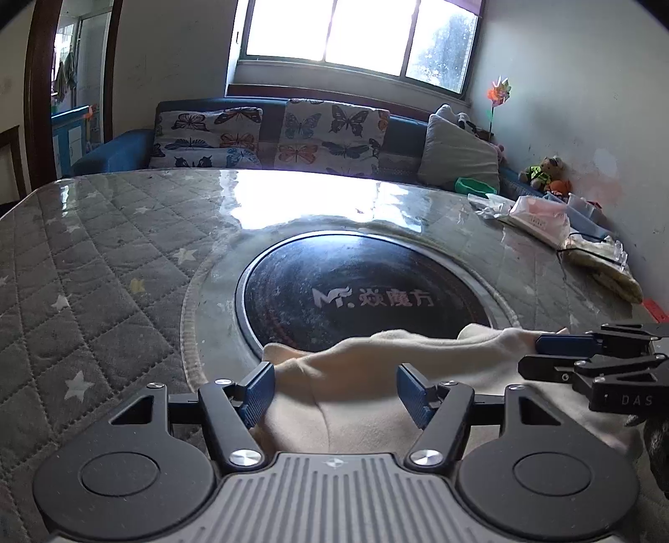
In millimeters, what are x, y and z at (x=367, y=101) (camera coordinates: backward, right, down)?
(-2032, 234, -1464)

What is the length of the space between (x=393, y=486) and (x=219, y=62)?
2.09 m

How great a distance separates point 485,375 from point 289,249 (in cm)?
22.1

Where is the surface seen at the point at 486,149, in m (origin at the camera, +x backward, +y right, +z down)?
(-1.809, 1.035, -1.002)

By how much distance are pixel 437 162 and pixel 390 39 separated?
56.25 inches

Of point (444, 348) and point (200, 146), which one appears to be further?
point (200, 146)

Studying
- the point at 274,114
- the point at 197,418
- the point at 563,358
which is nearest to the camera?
the point at 197,418

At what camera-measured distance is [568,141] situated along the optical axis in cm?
143.5

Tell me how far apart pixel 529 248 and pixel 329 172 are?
1.37 metres

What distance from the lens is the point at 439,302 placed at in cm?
29.1

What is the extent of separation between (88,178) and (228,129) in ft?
4.10

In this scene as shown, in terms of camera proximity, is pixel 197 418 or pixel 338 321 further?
pixel 338 321

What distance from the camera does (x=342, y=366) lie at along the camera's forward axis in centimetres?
17.0

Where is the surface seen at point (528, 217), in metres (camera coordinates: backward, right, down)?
(-0.505, 0.368, -0.147)

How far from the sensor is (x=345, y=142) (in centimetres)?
163.5

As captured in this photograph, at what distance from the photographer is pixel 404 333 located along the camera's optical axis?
23.5cm

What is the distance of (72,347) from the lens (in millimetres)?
164

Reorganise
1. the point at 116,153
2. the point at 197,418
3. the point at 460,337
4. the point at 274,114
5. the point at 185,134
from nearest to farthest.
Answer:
the point at 197,418
the point at 460,337
the point at 116,153
the point at 185,134
the point at 274,114

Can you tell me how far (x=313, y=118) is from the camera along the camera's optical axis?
5.099ft

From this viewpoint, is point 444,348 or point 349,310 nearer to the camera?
point 444,348

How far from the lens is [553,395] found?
0.19 meters

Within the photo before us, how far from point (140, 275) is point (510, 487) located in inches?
11.54

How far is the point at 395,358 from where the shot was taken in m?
0.18
